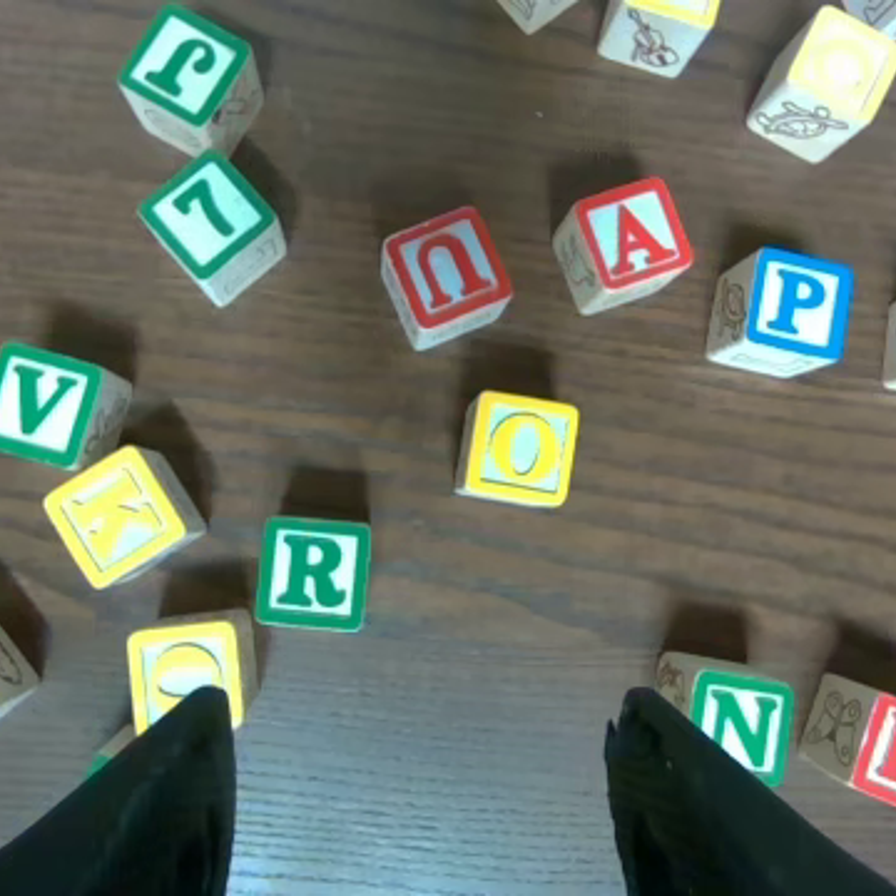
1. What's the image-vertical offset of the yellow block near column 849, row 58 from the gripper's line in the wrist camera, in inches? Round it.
Up by 3 in
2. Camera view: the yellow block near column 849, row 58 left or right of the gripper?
Right
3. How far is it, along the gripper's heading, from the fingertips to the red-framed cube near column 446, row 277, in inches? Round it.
6 in
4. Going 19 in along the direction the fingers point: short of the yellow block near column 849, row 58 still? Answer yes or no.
No
